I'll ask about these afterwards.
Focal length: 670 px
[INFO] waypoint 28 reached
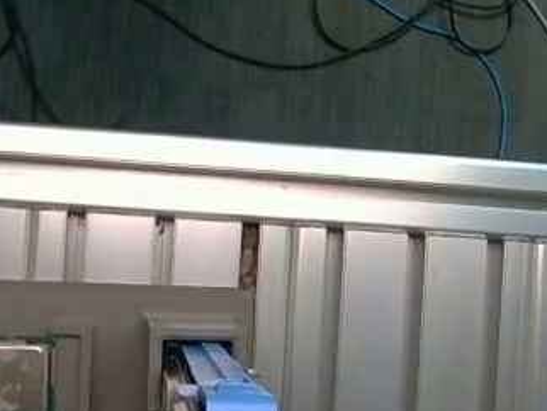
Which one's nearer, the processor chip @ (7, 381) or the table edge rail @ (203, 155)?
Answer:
the processor chip
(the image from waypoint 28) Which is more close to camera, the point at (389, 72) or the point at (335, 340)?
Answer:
the point at (335, 340)
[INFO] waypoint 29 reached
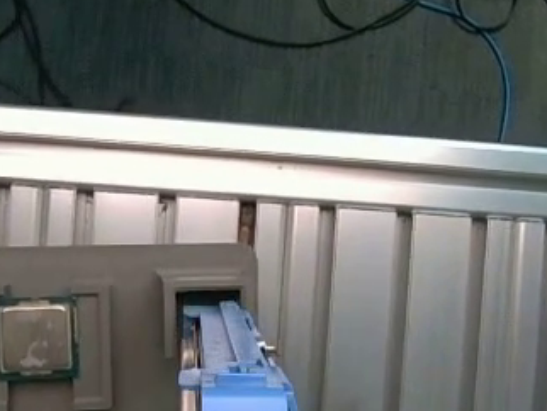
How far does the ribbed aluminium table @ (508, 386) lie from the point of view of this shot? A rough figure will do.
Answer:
0.36 metres
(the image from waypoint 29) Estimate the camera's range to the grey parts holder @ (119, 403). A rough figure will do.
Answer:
0.31 metres
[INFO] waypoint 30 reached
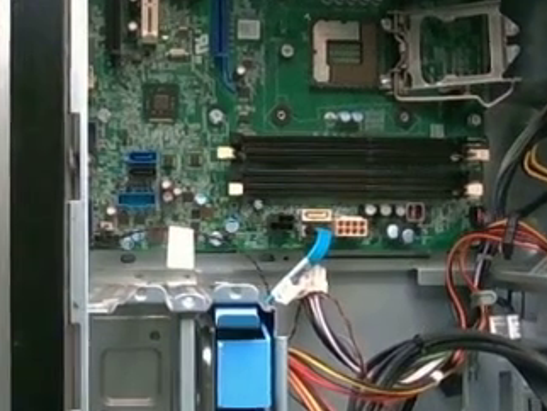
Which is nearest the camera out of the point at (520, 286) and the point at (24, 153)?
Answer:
the point at (24, 153)
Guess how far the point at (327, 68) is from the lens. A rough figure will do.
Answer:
0.42 metres
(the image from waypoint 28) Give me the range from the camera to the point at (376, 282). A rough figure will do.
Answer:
0.32 metres
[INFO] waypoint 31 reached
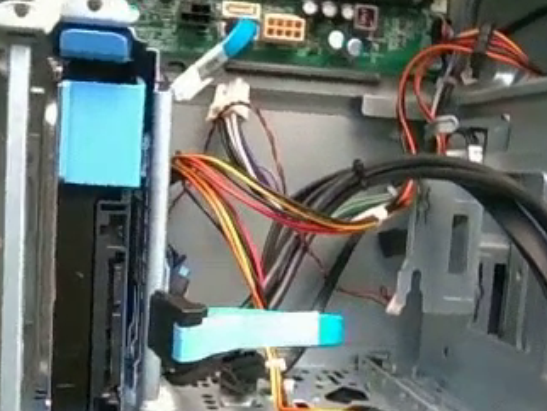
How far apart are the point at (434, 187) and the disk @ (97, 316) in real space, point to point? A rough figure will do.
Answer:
0.18 metres
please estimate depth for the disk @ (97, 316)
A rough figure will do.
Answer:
0.18 metres
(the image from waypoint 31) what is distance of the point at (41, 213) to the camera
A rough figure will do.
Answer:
0.18 metres
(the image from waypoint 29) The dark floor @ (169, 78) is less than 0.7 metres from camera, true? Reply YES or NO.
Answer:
NO
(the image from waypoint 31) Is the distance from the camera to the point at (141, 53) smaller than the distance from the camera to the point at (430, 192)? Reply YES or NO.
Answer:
YES
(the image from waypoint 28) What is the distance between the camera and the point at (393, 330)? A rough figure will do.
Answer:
0.32 metres
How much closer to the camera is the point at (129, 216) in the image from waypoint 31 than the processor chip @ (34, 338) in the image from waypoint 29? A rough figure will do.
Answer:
0.11 metres
